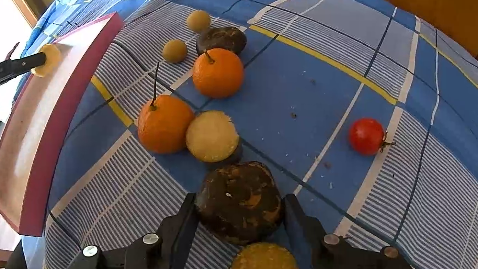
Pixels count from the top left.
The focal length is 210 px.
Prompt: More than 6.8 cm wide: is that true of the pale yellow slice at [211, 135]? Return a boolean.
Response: False

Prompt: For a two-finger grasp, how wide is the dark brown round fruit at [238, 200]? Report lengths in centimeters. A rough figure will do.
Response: The dark brown round fruit at [238, 200]: about 4 cm.

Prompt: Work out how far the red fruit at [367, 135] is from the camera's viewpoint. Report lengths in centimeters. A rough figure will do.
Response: 12 cm or so.

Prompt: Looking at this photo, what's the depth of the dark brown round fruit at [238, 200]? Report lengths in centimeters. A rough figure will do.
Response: Maybe 10 cm.

